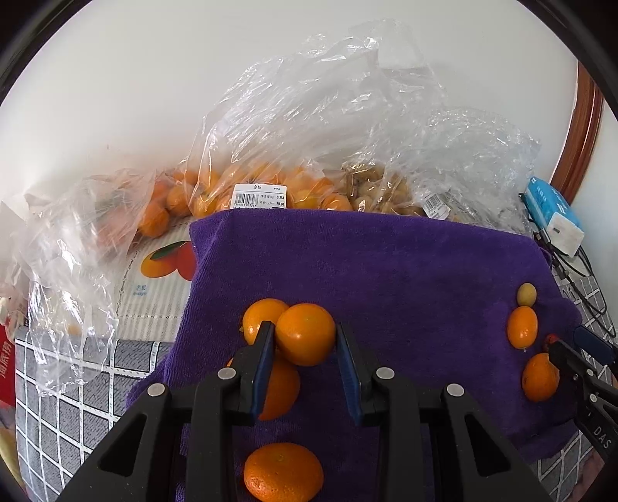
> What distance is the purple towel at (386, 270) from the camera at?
The depth of the purple towel at (386, 270) is 7.4 in.
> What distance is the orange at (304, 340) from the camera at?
The depth of the orange at (304, 340) is 3.9 in.
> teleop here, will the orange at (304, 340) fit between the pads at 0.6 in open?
Nope.
